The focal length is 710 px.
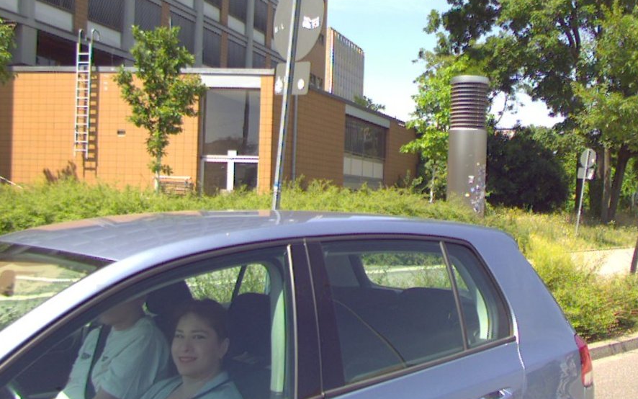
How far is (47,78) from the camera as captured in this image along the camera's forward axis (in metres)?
24.2

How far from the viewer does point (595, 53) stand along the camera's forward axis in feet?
34.5

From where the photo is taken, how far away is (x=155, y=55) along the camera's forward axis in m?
16.9

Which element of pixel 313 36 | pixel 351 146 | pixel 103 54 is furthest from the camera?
pixel 103 54

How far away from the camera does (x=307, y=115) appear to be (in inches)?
974

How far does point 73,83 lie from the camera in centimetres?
2394

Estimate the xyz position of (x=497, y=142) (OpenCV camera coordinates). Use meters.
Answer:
(10.01, -3.11, 40.38)

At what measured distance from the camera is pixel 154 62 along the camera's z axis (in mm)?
17446

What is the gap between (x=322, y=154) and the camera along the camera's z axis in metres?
26.2

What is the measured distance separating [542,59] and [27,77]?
2143 centimetres

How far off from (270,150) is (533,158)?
77.0ft

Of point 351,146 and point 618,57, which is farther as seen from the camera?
point 351,146

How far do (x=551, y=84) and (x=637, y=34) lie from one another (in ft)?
78.1

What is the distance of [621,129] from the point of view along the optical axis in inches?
427

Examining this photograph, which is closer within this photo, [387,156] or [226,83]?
[226,83]

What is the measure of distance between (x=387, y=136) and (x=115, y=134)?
1406 centimetres

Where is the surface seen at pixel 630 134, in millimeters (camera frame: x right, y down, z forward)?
(4813, -971, 11112)

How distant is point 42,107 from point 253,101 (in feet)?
24.2

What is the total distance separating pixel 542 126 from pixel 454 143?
14.1 m

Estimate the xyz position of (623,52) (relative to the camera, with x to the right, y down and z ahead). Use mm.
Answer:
(4465, -2074, 10531)

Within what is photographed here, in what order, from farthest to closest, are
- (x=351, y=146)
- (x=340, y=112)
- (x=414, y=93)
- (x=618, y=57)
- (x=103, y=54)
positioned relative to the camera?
(x=103, y=54)
(x=351, y=146)
(x=340, y=112)
(x=414, y=93)
(x=618, y=57)

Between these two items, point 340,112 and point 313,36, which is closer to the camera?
point 313,36

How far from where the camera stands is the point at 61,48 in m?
31.8
